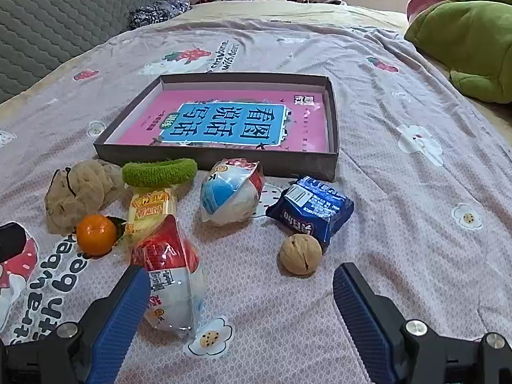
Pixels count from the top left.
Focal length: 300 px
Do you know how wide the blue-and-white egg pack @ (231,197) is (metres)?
Looks like 0.050 metres.
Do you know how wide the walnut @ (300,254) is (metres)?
Looks like 0.033 metres.
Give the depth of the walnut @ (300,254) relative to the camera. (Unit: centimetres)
About 21.9 centimetres from the camera.
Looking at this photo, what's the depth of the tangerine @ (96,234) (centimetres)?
24.0 centimetres from the camera.
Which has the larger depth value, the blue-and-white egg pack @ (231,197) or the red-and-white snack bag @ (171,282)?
The more distant is the blue-and-white egg pack.
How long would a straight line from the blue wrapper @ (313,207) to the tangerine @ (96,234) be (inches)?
approx 7.5 inches
